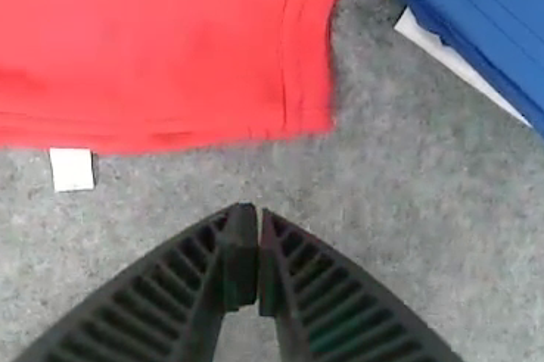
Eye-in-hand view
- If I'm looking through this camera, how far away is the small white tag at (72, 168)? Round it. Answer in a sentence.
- From where the picture was taken, the small white tag at (72, 168) is about 24cm away.
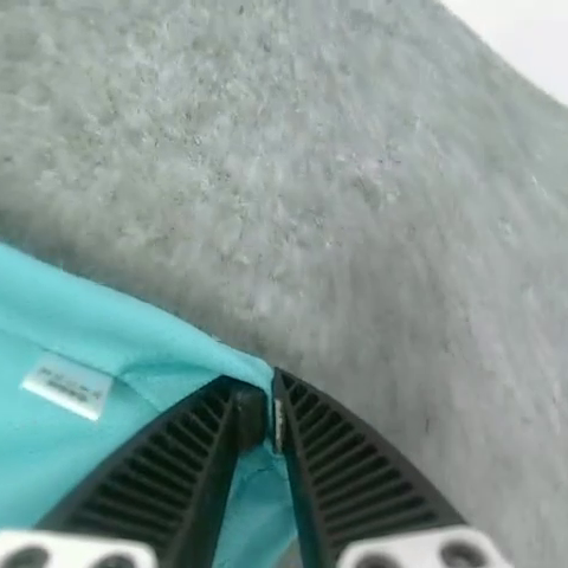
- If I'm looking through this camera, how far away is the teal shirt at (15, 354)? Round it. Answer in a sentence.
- From where the picture was taken, the teal shirt at (15, 354) is about 12cm away.
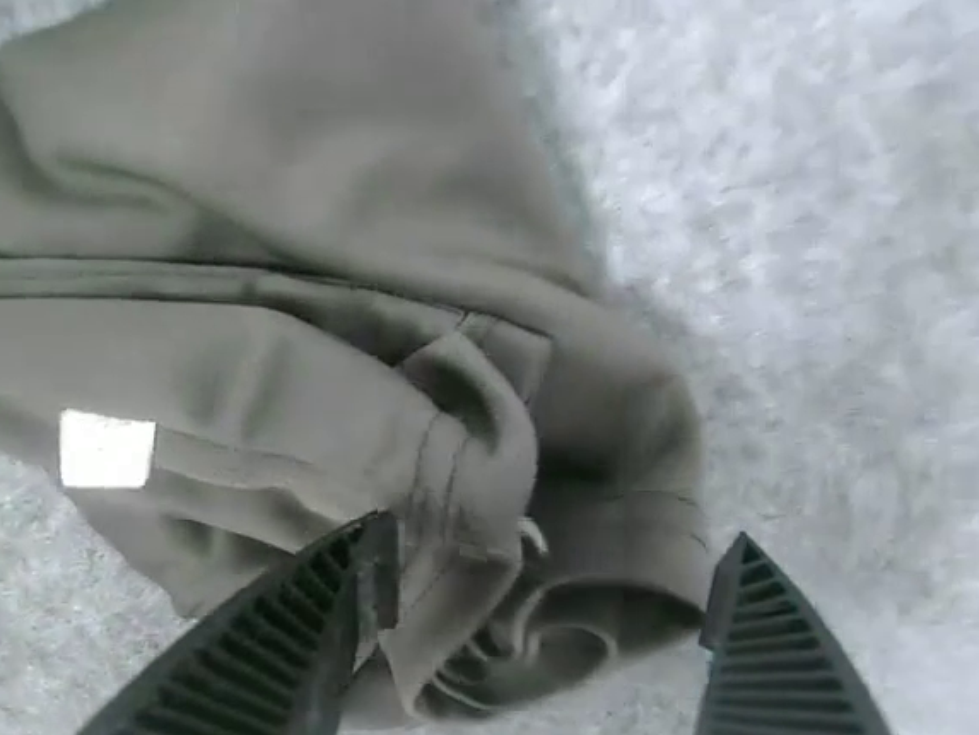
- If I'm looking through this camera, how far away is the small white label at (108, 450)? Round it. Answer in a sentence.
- From where the picture was taken, the small white label at (108, 450) is about 16cm away.
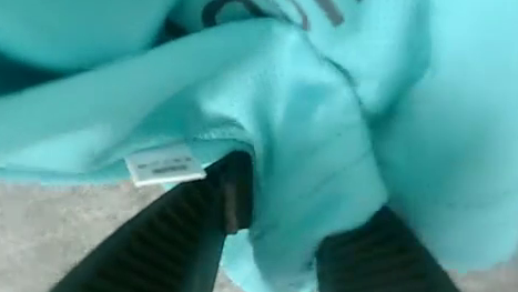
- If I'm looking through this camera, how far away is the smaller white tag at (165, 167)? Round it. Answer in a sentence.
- From where the picture was taken, the smaller white tag at (165, 167) is about 11cm away.
